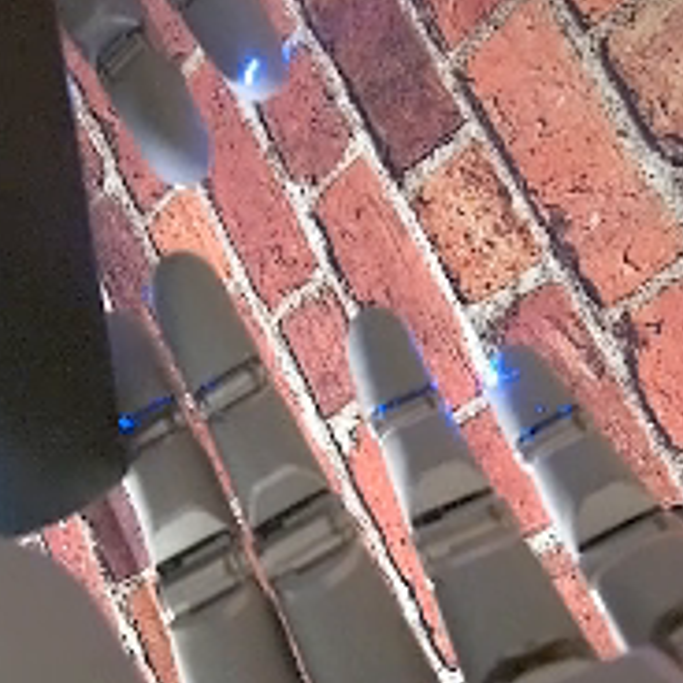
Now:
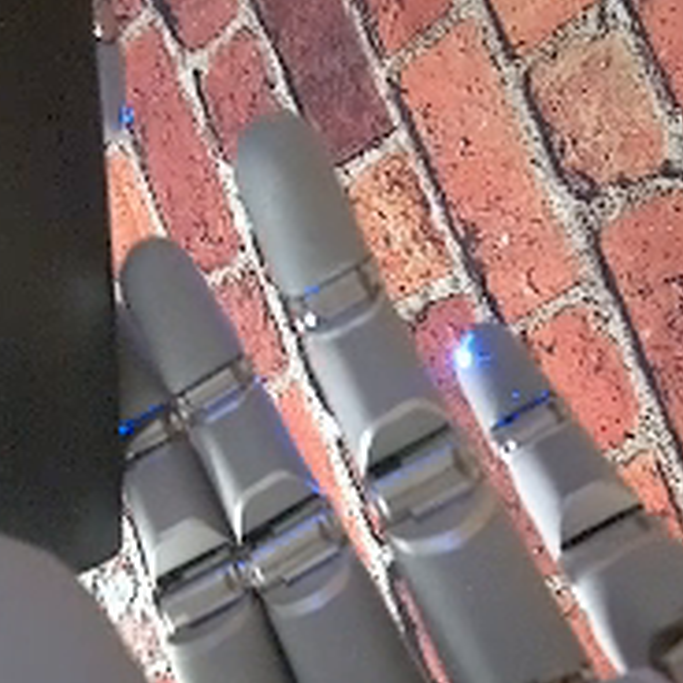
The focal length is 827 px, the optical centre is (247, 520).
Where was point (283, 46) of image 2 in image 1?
[341, 56]
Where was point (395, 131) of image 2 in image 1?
[465, 124]
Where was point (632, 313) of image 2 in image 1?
out of view
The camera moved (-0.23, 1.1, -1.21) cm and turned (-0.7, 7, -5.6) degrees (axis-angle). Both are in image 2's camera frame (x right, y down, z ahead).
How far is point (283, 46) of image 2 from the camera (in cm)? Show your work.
In image 1: (341, 56)
Lens distortion: small, but non-square pixels can throw off triangulation
Depth by eye ≈ 60.7 cm
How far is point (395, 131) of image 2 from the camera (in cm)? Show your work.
In image 1: (465, 124)
Lens distortion: small, but non-square pixels can throw off triangulation
Depth by eye ≈ 57.4 cm
